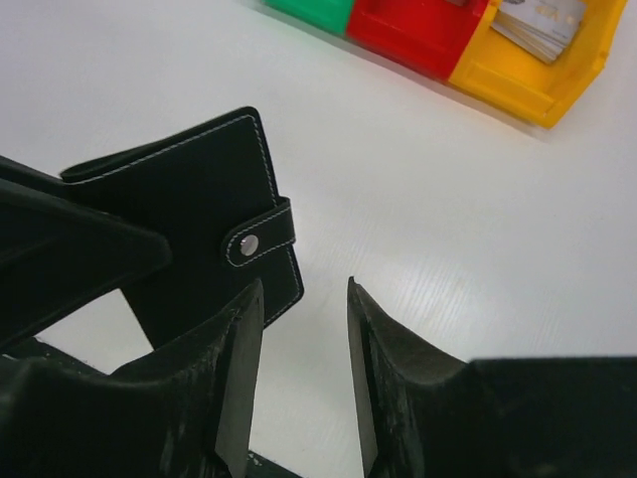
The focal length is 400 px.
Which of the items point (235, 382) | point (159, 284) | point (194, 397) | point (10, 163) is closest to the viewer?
point (194, 397)

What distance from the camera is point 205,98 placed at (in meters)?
0.439

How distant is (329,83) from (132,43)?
9.04 inches

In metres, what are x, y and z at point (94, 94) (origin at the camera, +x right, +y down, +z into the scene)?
(-0.251, -0.162, 0.439)

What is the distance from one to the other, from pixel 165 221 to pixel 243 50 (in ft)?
1.206

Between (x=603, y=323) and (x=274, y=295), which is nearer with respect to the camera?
(x=274, y=295)

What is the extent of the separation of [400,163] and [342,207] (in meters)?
0.080

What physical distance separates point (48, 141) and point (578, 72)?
1.828 feet

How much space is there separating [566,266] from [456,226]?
0.124 m

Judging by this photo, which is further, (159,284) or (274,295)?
(274,295)

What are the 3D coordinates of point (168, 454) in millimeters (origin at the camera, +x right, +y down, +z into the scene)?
(-24, 34, 62)

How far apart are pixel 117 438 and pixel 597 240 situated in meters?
0.494

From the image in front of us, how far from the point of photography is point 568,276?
0.413m

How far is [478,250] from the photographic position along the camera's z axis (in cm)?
41.7

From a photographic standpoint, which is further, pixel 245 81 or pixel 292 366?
pixel 245 81

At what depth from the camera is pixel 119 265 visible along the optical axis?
135 millimetres

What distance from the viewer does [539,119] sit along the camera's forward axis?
1.340ft

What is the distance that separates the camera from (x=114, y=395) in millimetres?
44

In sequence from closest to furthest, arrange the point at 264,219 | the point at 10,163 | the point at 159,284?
the point at 10,163, the point at 159,284, the point at 264,219

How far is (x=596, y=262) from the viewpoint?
41.6 cm

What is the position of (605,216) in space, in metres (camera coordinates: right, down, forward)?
(0.312, -0.024, 0.423)

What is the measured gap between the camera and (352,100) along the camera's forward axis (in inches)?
17.33

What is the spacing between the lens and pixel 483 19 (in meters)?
0.370
